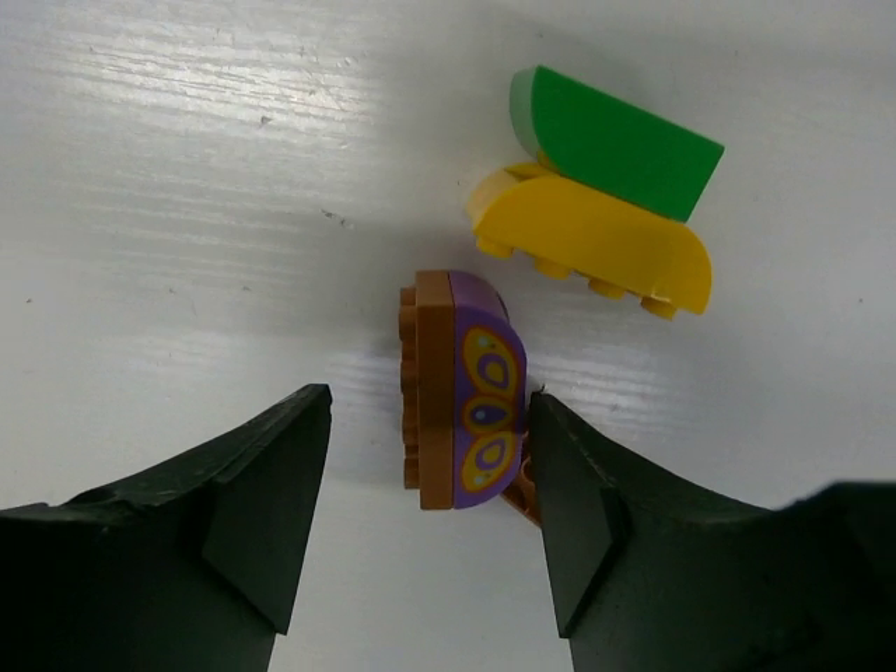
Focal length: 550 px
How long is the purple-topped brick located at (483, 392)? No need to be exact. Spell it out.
Seven centimetres

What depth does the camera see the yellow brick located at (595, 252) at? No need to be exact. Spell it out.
Thirteen centimetres

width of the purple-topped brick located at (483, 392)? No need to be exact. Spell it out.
Three centimetres

